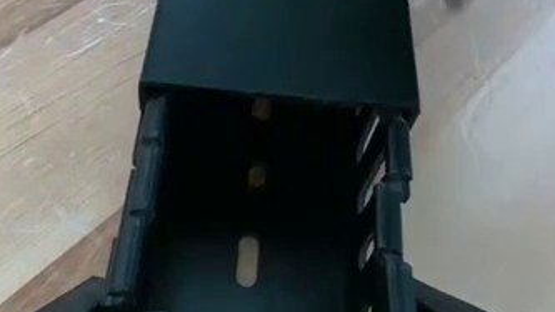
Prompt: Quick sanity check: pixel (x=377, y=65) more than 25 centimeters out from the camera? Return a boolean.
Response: false

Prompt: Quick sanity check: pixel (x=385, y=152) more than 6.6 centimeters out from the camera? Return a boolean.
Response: true

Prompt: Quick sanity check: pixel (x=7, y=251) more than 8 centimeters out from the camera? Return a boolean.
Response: true

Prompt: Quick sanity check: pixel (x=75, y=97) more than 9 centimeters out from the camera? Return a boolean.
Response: true

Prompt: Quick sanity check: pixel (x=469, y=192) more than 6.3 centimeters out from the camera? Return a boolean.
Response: true

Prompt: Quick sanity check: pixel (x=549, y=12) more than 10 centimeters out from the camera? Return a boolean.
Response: true

